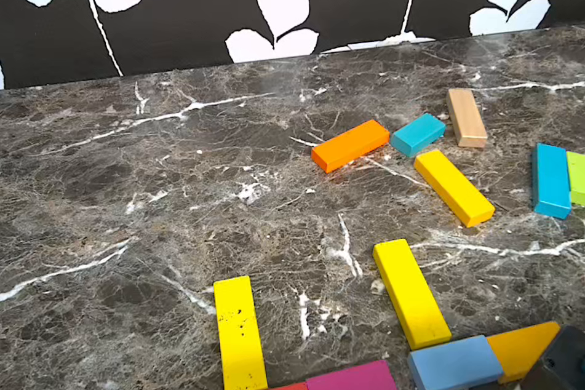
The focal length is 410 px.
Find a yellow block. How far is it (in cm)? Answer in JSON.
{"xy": [414, 303], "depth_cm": 32.8}
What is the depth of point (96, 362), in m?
0.310
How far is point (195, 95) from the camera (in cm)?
53.3
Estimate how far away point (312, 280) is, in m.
0.358
